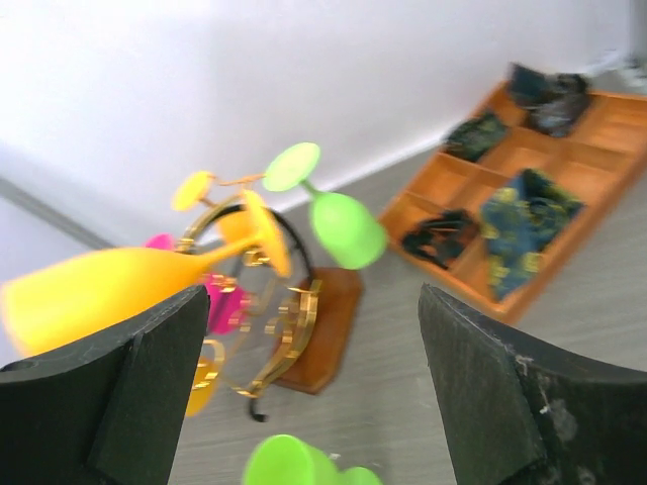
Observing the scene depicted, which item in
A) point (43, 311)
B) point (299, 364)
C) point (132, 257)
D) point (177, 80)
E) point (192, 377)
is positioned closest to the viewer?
point (192, 377)

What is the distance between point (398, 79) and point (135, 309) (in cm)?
58.8

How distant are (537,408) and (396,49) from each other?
2.189 ft

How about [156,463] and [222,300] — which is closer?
[156,463]

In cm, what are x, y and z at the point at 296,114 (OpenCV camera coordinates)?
(-4.0, -24.5, 73.4)

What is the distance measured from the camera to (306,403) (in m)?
0.60

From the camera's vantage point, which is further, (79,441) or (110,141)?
(110,141)

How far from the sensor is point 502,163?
614 mm

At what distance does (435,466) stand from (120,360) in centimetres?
47.2

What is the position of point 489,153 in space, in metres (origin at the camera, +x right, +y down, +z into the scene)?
(0.261, -0.143, 0.600)

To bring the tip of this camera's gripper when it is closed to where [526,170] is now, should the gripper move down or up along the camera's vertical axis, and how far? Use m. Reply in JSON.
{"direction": "up", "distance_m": 0.115}

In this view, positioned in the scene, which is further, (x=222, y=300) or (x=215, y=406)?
(x=215, y=406)

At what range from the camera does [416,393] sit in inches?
20.24

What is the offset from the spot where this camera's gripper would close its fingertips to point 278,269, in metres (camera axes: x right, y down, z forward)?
(-0.027, -0.001, 0.148)

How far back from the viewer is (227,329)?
600 mm

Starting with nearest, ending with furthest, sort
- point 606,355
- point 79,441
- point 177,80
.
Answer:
point 79,441
point 606,355
point 177,80

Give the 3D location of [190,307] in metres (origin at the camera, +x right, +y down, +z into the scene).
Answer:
(-0.042, 0.020, 0.130)

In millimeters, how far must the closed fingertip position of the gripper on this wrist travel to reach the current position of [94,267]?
186

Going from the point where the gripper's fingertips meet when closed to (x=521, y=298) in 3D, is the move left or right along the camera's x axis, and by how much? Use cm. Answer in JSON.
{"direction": "right", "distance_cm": 24.4}

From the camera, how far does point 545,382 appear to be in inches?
2.64

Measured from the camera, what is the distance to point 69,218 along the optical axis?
97.2cm

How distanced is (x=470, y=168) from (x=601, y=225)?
0.19 meters

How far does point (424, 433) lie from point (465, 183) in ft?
1.17

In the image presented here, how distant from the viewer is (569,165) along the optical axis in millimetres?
556

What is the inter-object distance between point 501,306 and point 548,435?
43.8 cm

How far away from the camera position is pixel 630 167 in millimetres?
472

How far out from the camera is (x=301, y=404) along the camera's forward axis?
0.60 meters
